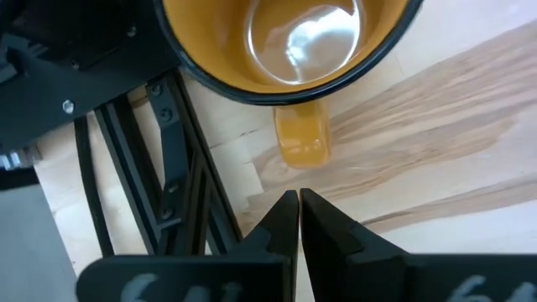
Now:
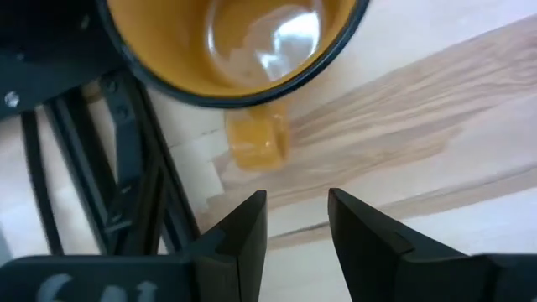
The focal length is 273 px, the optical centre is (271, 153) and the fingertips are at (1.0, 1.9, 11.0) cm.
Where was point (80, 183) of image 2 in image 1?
[127, 183]
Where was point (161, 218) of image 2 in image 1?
[206, 218]
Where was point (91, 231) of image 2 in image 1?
[139, 230]
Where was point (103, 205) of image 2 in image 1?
[150, 205]
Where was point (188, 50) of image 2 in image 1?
[228, 49]
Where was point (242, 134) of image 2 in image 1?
[288, 132]
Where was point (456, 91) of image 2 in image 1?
[509, 80]
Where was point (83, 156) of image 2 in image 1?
[130, 158]
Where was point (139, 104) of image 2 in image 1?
[182, 106]
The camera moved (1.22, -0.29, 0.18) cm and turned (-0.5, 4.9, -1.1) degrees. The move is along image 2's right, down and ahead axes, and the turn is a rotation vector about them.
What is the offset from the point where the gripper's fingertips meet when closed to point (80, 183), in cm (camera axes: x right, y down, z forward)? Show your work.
Same point in image 1: (127, 183)
Lens distortion: small, but there's too little parallax to triangulate reliably
Depth ~ 21.2 cm
Right of the camera ~ -15.1 cm
Down from the camera ~ 2.3 cm
From the fingertips = (right, down, depth) - fingertips = (-15.1, 2.3, 21.2) - (1.0, 1.9, 11.0) = (-16.1, 0.4, 10.2) cm
Between the fingers? no
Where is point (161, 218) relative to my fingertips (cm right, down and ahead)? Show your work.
Same point in image 1: (206, 218)
Lens distortion: small
Corrected for the turn = (206, 218) rotated by (0.5, -4.9, 1.1) degrees = (180, 216)
Parallax in x = 180 - 161 = 19 px
Pixels from centre = 180 - 271 = -91 px
Depth = (focal length * move right - pixels from centre * move ahead) / parallax = (273 * 1.22 - (-91) * 0.18) / 19 = (333.06 - (-16.38)) / 19 = 349.44 / 19 = 18.4 cm
Right of the camera = (x - centre x) * depth / focal length = (161 - 271) * 18.4 / 273 = -7.4 cm
Down from the camera = (y - centre y) * depth / focal length = (218 - 153) * 18.4 / 273 = 4.4 cm
From the fingertips = (right, down, depth) - fingertips = (-7.4, 4.4, 18.4) - (1.0, 1.9, 11.0) = (-8.4, 2.5, 7.4) cm
Between the fingers? no
